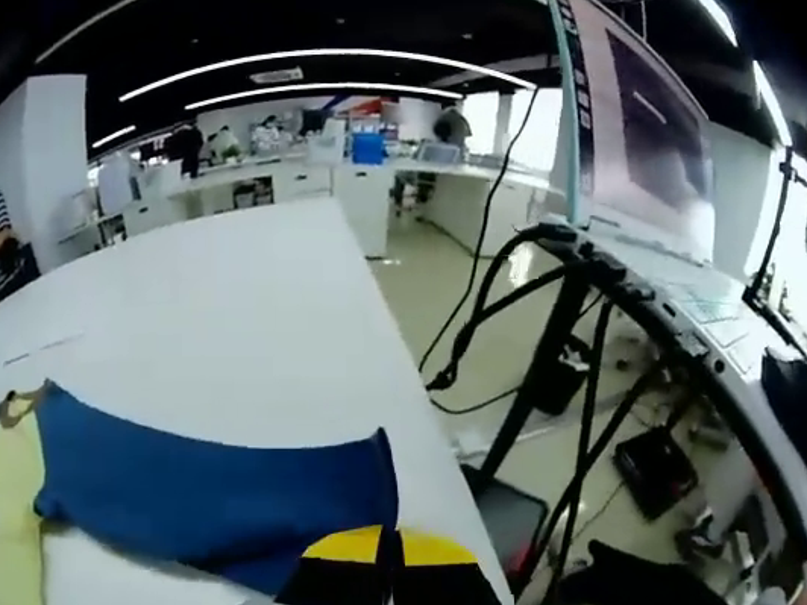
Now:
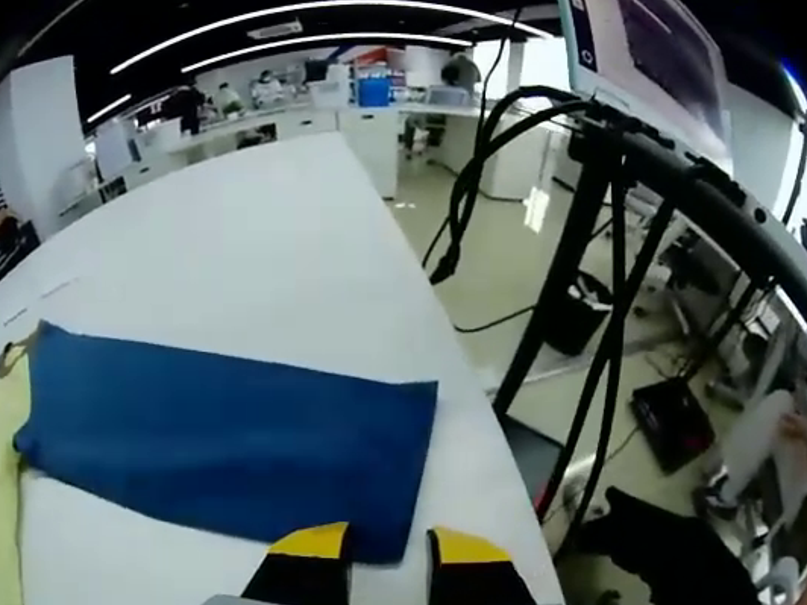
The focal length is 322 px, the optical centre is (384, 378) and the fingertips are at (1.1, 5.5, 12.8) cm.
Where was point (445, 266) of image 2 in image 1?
[442, 379]
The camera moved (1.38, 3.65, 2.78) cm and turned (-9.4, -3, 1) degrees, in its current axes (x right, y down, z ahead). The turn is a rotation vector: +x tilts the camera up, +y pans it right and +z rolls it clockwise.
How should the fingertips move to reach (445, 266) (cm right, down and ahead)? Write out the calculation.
In image 1: (442, 379)
Lens distortion: too large to triangulate
Estimated depth ~ 21.7 cm
Right of the camera ~ 4.3 cm
Down from the camera ~ -8.0 cm
From the fingertips = (right, down, depth) - fingertips = (4.3, -8.0, 21.7) - (1.1, 5.5, 12.8) = (3.2, -13.5, 8.9) cm
Would closing now pinch that exact spot? no
